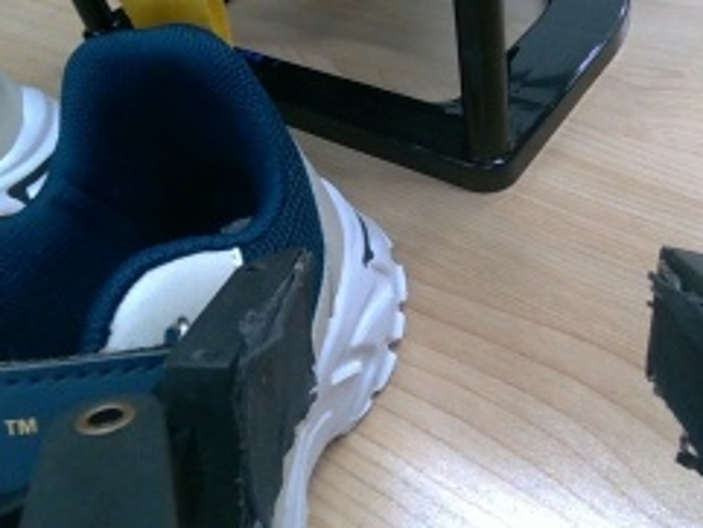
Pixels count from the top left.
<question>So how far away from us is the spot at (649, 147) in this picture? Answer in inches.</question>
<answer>9.4</answer>
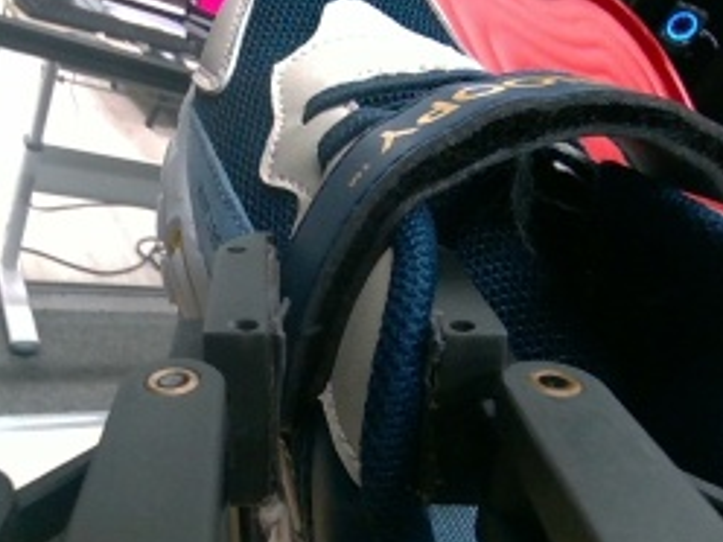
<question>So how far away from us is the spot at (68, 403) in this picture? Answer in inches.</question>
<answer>54.3</answer>
